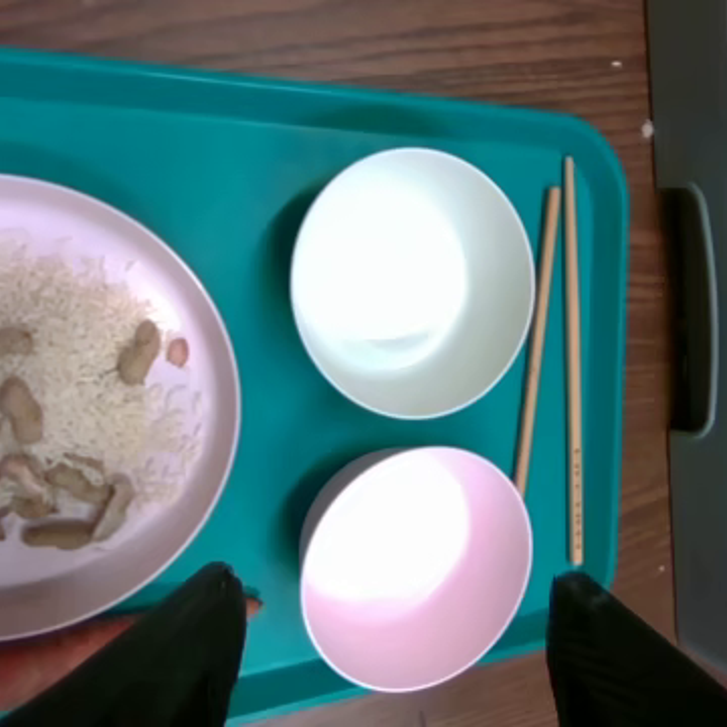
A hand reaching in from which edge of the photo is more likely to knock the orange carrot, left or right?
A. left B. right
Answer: A
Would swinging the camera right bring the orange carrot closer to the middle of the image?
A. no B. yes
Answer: A
